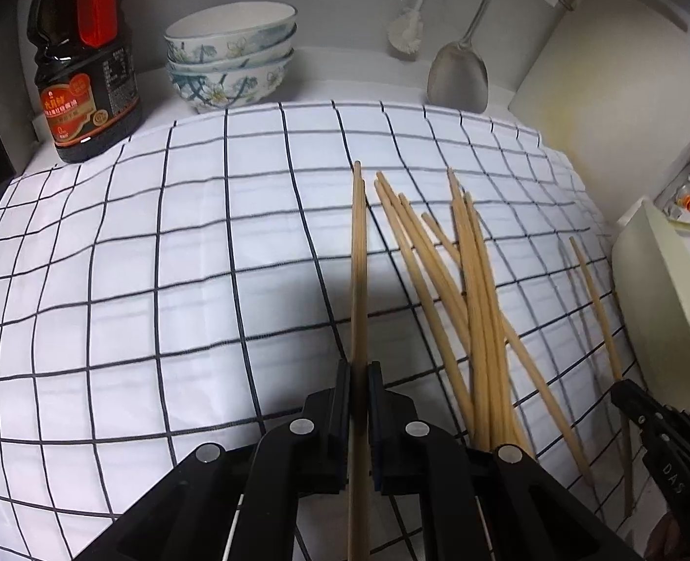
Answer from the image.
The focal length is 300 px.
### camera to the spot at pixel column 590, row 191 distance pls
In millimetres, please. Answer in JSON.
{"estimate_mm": 329}

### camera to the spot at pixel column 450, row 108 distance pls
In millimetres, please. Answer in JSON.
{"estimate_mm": 296}

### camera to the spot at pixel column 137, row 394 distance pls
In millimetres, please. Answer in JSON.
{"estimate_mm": 115}

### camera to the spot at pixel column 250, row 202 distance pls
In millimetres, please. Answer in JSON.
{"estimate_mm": 186}

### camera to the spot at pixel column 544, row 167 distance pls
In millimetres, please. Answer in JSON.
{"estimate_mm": 307}

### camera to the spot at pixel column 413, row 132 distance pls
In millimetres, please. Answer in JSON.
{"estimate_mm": 255}

